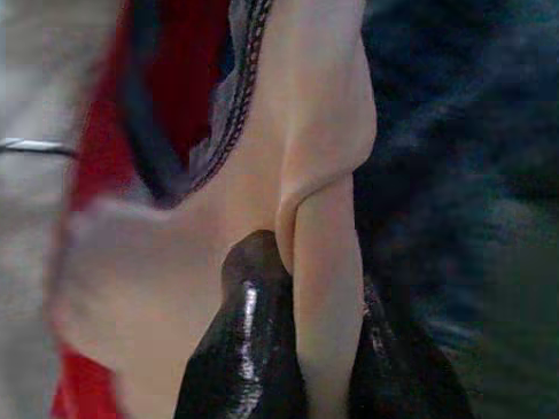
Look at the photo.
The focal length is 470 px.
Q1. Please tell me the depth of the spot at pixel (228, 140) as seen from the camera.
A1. 4.1 inches

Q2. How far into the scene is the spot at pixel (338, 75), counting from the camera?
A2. 2.7 inches

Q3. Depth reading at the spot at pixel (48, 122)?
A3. 31.9 inches

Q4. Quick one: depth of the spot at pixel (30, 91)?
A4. 32.6 inches

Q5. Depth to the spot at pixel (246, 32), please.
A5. 3.4 inches

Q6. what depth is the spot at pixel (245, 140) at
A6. 3.8 inches

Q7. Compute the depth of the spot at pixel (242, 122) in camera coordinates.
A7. 3.8 inches

